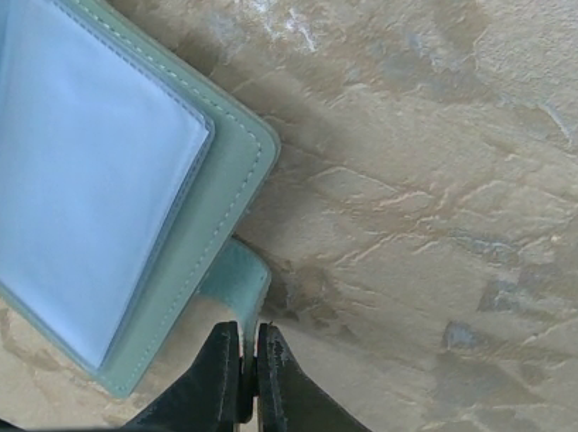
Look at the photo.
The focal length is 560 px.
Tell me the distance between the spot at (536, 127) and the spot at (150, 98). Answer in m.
I'd say 0.082 m.
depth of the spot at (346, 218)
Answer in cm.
14.3 cm.
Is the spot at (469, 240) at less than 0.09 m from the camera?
Nope
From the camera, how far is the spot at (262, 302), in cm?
It's roughly 15.1 cm from the lens.
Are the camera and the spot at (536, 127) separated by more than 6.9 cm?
Yep
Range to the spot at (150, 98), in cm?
Roughly 11.5 cm from the viewpoint.
